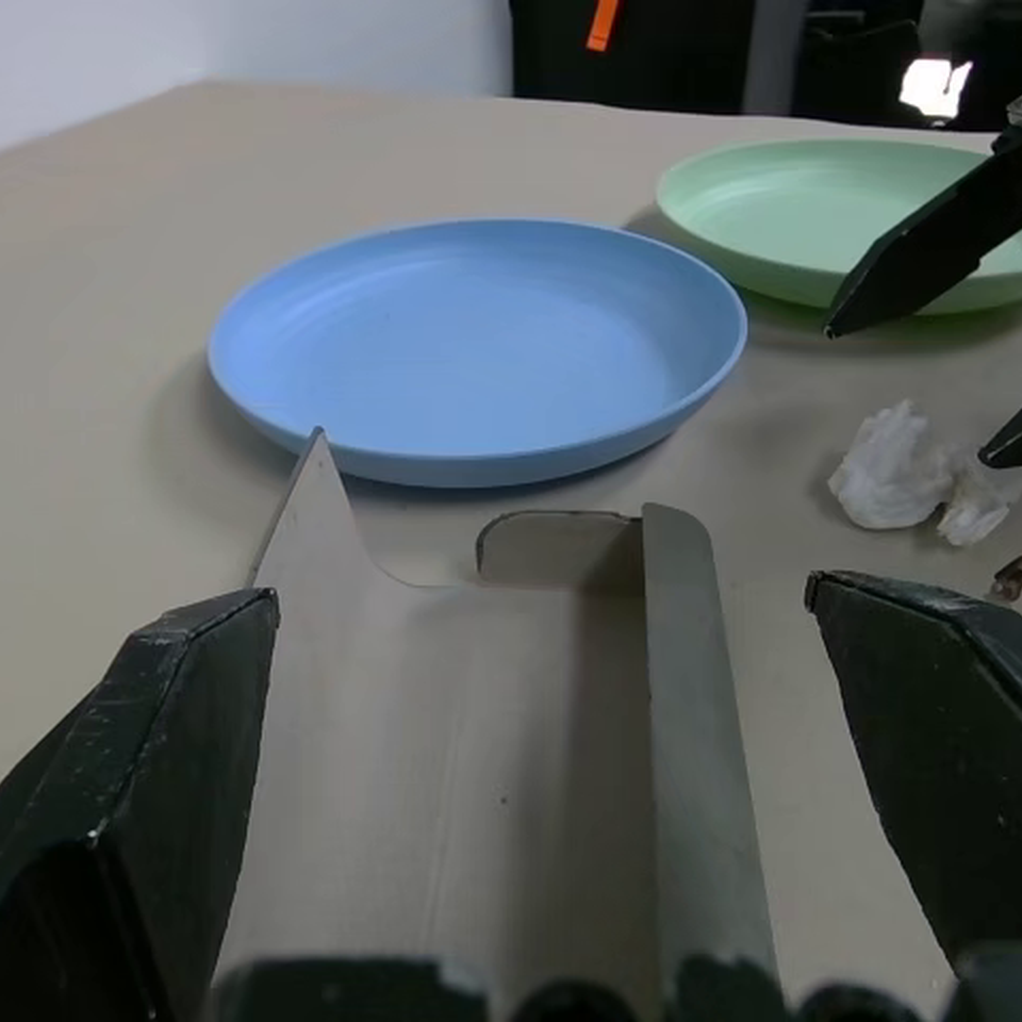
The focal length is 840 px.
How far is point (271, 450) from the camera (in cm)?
27.4
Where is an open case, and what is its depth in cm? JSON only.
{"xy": [501, 746], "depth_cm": 18.4}
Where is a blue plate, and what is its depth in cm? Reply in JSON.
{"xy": [480, 339], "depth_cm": 32.5}
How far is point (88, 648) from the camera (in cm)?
20.8
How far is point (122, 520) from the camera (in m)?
0.247
